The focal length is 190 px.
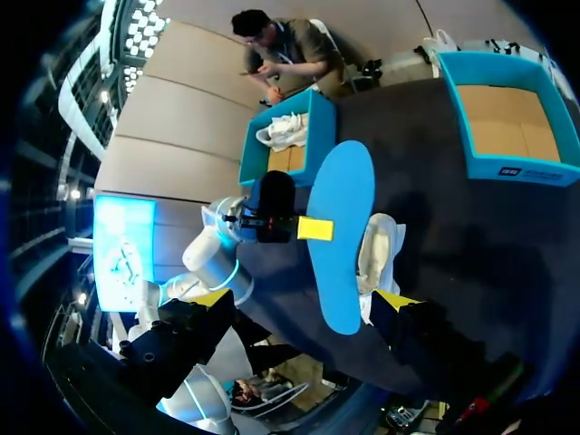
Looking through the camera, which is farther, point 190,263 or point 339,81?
point 339,81

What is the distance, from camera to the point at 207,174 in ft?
6.341

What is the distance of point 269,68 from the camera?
0.765 meters

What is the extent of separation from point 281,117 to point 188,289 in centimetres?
68.2

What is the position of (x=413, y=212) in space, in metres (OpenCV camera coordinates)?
(0.280, -0.026, 0.427)

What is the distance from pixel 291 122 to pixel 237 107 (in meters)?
2.108

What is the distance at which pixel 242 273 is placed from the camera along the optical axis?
1.334 ft

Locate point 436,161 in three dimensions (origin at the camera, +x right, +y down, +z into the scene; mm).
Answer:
(341, -157, 384)

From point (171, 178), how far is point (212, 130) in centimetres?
81.7

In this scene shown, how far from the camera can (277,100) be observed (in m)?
1.191

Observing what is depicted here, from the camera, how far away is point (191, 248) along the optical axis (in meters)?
0.352

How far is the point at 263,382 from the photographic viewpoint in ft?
5.286

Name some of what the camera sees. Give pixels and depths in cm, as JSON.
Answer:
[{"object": "insole", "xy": [340, 236], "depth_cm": 20.6}]

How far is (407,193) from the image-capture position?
17.34 inches

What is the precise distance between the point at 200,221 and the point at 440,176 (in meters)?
2.054

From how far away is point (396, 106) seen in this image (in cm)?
45.3

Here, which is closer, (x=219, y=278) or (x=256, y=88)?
(x=219, y=278)

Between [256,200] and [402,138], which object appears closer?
[256,200]
